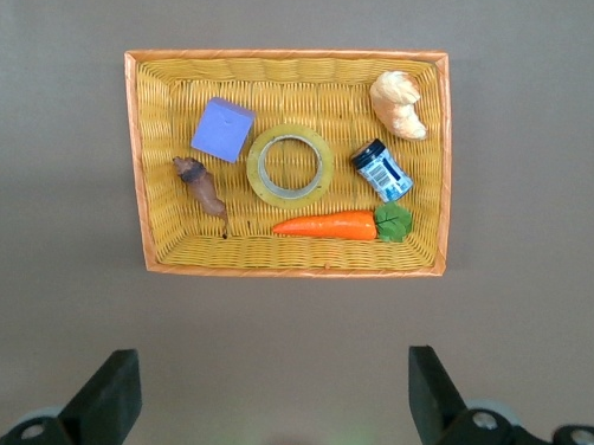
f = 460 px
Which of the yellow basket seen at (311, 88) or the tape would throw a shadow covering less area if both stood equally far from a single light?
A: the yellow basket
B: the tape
B

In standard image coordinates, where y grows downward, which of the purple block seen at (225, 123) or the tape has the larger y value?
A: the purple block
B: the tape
B

